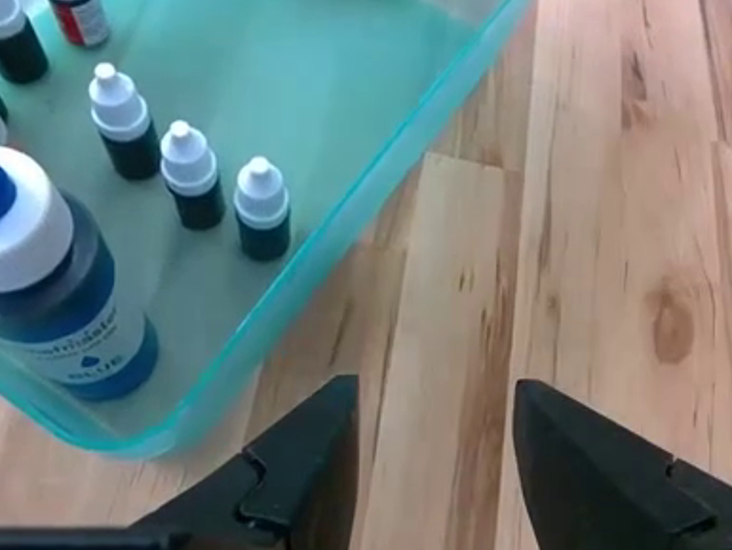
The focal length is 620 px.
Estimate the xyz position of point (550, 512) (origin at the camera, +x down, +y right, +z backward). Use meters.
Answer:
(0.035, 0.027, -0.087)

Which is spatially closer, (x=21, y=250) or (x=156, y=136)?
(x=21, y=250)

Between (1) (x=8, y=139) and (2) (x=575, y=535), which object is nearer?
(2) (x=575, y=535)

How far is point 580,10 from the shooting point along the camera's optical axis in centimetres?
31.6

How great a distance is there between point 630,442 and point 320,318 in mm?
158

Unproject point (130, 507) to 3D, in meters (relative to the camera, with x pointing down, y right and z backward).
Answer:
(0.073, -0.074, -0.193)

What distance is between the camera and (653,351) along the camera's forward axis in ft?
0.776

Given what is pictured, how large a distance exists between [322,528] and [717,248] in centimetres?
25.3

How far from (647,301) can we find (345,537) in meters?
0.200

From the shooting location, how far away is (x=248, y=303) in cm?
22.7

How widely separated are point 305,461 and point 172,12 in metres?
0.264

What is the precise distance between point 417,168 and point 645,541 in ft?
0.692

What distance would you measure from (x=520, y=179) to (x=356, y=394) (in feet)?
0.624

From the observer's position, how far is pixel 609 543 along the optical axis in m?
0.070

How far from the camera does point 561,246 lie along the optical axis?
0.253 m

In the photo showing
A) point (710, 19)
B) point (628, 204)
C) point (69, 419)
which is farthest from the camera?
point (710, 19)

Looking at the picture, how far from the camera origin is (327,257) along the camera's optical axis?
8.73 inches

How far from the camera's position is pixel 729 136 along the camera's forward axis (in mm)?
291

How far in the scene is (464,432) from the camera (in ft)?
0.703

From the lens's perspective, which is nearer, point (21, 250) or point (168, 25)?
point (21, 250)

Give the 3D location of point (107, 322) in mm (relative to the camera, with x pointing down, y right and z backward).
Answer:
(13, -69, -167)

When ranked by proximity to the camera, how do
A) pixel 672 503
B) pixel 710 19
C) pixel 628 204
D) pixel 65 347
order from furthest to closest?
1. pixel 710 19
2. pixel 628 204
3. pixel 65 347
4. pixel 672 503

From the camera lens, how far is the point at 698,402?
0.229 m
